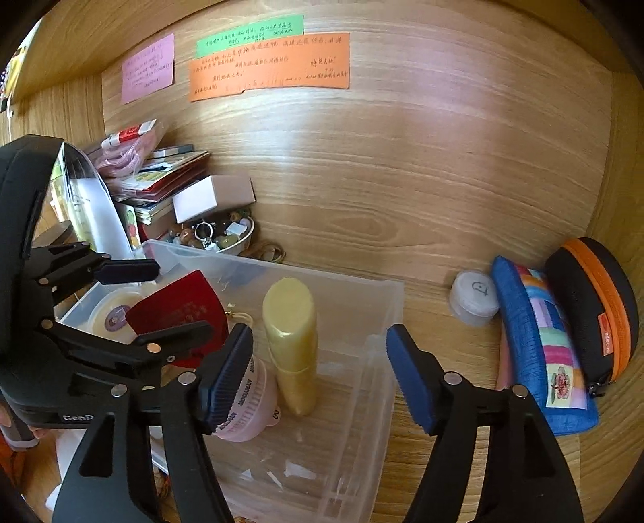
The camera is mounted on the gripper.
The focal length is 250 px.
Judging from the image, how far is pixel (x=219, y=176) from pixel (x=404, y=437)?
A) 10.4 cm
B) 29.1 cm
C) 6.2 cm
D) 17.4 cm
B
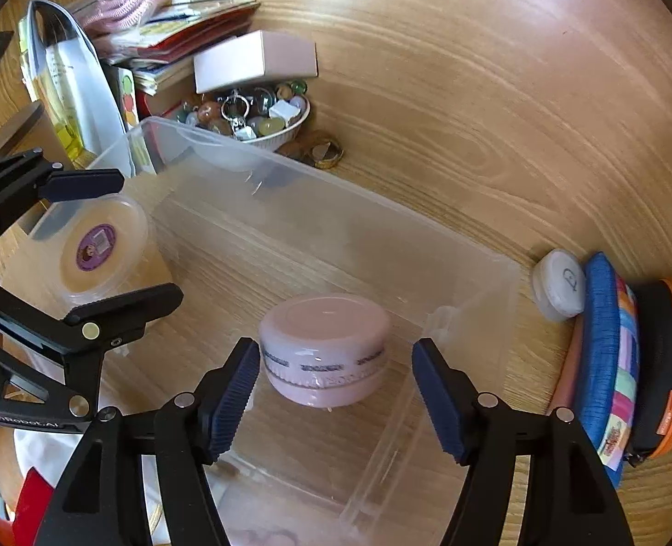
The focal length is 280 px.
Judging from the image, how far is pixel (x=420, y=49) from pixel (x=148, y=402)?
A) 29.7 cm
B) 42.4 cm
A
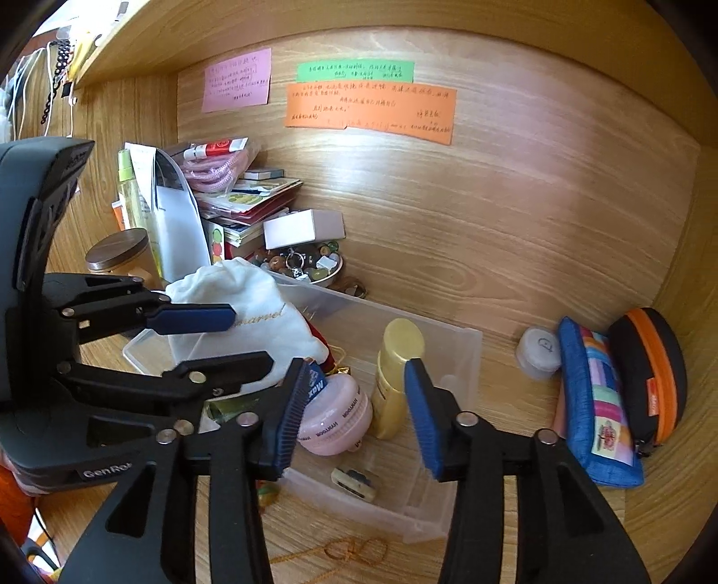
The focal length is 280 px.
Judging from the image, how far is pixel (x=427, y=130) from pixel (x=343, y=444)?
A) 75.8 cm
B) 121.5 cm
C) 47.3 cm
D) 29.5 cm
D
